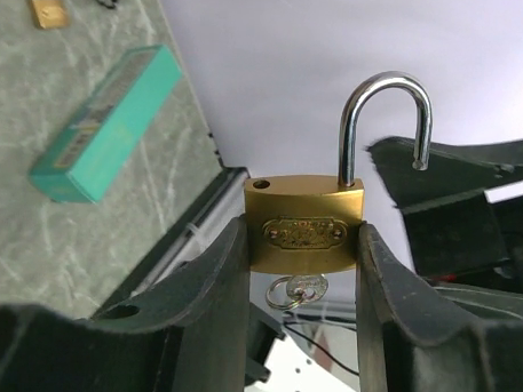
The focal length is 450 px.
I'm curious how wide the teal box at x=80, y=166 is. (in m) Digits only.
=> 0.065
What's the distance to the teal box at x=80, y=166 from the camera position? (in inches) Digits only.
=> 14.8
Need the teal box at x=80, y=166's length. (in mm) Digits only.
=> 192
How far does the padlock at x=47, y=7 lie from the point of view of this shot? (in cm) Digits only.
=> 39.2
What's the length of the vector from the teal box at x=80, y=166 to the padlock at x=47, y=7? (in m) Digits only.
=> 0.148
